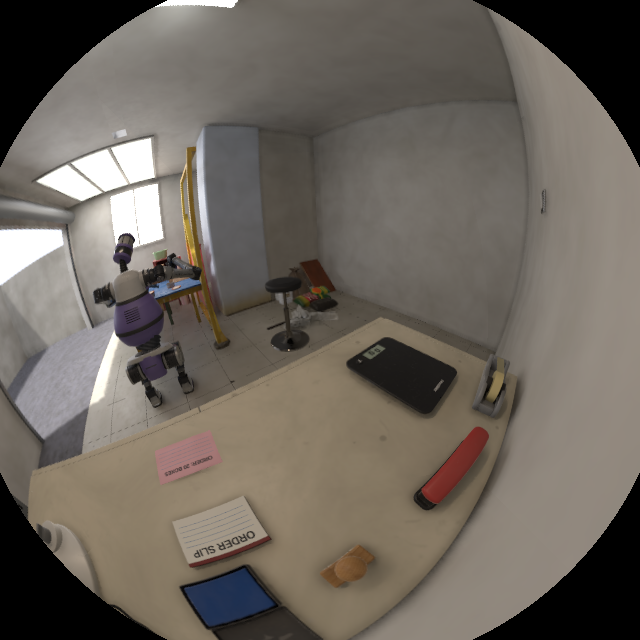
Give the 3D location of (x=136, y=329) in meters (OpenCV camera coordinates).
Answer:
(-1.188, 0.062, 1.025)

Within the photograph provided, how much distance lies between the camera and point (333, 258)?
3.265m

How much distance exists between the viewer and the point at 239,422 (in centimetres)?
34.5

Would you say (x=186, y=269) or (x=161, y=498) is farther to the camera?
(x=186, y=269)

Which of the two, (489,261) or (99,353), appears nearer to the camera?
(489,261)

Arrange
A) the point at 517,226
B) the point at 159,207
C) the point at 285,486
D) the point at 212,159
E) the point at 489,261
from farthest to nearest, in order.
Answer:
the point at 159,207 → the point at 212,159 → the point at 489,261 → the point at 517,226 → the point at 285,486

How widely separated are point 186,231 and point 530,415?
3270 mm

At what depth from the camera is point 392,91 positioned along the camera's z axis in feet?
3.700

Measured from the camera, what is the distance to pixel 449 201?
5.363 ft

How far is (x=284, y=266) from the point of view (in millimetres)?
3183

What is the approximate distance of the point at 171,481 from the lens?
21.5cm

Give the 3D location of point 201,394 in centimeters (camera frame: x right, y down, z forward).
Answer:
(-95.4, 60.0, 146.8)

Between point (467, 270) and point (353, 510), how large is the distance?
7.405 feet

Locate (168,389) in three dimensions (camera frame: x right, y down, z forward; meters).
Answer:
(-1.331, 0.610, 1.480)

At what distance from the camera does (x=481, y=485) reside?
0.618 feet

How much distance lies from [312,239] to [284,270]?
2.331 ft

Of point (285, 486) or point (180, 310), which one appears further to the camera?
point (180, 310)

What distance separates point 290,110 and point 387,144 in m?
1.215

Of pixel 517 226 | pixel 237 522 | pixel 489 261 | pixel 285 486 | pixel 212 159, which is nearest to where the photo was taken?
pixel 237 522

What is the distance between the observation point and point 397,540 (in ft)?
0.501

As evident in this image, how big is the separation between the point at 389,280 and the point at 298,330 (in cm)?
131.3

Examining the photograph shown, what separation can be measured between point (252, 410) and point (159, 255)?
3.707m

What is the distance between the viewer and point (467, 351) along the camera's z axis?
5.895ft
